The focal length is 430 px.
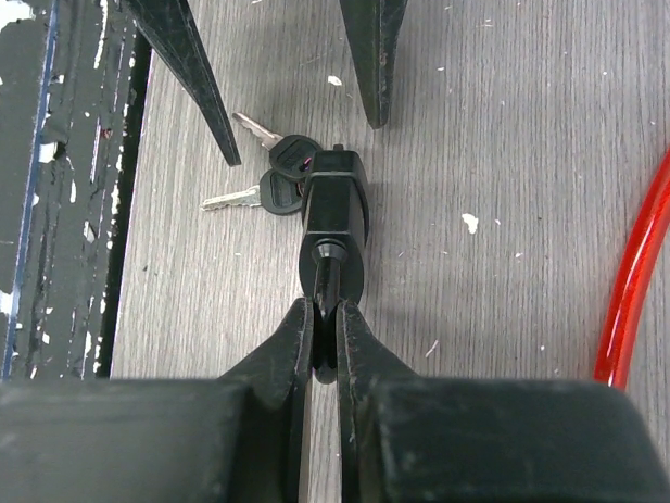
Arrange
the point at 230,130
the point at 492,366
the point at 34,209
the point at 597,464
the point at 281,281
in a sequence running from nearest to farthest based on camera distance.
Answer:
the point at 597,464 < the point at 230,130 < the point at 492,366 < the point at 281,281 < the point at 34,209

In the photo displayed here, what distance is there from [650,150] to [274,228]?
0.187m

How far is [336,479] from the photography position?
0.682 ft

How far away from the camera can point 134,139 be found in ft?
0.845

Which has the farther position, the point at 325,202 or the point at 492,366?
the point at 492,366

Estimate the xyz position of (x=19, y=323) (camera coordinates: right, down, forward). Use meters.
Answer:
(-0.190, 0.043, 0.251)

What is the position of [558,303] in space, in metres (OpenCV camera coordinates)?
(0.105, 0.024, 0.199)

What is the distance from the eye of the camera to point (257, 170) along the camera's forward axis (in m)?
0.236

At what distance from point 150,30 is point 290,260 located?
0.121 metres

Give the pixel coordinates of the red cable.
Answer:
(635, 265)

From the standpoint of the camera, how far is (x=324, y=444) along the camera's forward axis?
211 millimetres

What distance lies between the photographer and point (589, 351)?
0.638 feet

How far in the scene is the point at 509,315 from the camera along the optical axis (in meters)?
0.203

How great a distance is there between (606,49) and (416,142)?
0.334ft

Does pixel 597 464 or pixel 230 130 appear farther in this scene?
pixel 230 130

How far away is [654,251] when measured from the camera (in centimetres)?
18.4

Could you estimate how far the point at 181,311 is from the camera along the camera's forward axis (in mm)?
234

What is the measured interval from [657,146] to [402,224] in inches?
4.88
